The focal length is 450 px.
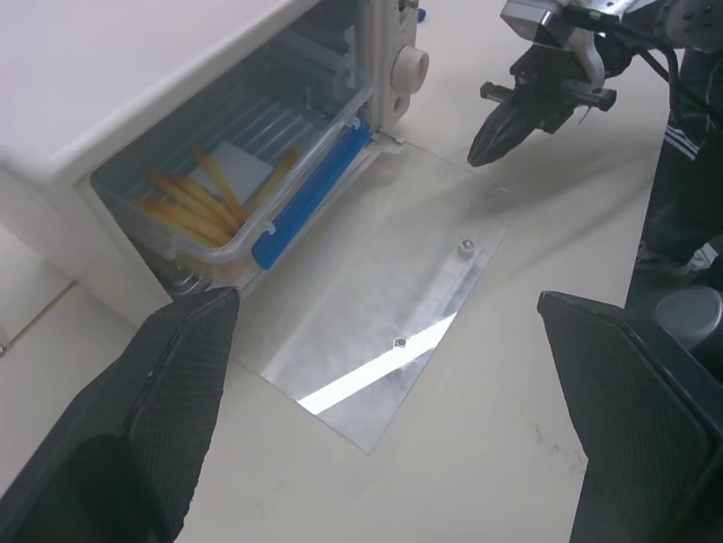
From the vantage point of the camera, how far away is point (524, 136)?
35.8cm

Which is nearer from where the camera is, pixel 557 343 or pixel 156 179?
pixel 557 343

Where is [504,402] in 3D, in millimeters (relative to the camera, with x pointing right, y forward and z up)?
(94, 290, -84)

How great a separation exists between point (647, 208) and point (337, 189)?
26.4 cm

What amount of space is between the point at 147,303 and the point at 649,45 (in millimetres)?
387

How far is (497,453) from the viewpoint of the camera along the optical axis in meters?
0.274

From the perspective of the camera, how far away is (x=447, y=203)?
385 mm

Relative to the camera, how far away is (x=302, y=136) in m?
0.383

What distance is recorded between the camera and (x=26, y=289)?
353mm

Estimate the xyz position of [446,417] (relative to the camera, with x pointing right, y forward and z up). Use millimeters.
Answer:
(55, 287, -93)

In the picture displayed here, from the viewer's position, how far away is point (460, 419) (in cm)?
28.6

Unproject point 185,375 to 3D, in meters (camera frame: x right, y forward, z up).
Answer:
(-0.028, 0.071, -0.016)

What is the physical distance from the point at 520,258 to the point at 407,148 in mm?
151

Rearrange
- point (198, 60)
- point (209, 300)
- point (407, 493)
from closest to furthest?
point (209, 300) → point (198, 60) → point (407, 493)

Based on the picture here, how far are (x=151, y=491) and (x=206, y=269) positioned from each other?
216 millimetres

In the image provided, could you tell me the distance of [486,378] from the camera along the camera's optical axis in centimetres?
30.0

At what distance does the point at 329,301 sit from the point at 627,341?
27.4cm

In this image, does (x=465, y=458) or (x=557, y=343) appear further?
(x=465, y=458)

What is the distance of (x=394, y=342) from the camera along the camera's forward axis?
1.041ft

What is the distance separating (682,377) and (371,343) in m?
0.260

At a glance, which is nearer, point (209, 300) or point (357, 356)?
point (209, 300)

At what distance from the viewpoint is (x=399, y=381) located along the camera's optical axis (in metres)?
0.301

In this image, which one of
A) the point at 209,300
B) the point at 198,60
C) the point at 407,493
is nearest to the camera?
the point at 209,300
